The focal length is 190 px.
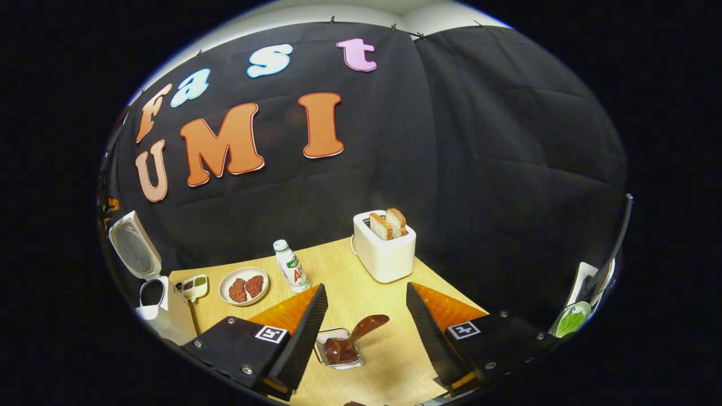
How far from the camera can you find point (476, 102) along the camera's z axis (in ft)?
1.750

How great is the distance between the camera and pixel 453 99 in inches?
24.91

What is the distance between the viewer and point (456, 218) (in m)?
0.799

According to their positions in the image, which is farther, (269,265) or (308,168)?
(308,168)

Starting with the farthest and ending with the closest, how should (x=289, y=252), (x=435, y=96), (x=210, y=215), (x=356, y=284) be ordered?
(x=435, y=96) > (x=210, y=215) > (x=356, y=284) > (x=289, y=252)

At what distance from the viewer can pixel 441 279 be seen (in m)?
0.446

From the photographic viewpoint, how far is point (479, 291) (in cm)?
68.1

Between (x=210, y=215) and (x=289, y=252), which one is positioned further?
(x=210, y=215)

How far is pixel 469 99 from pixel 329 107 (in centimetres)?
61.9

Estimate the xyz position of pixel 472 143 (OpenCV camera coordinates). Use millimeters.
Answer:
(479, -313, 632)

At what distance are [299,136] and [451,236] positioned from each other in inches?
34.53

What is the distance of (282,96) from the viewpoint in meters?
0.525

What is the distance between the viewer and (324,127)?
655 millimetres

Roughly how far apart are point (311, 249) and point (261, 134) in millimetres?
546

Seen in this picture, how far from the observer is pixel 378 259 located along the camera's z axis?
433mm

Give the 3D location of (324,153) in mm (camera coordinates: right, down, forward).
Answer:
(-154, -250, 696)

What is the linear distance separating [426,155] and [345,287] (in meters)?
0.807
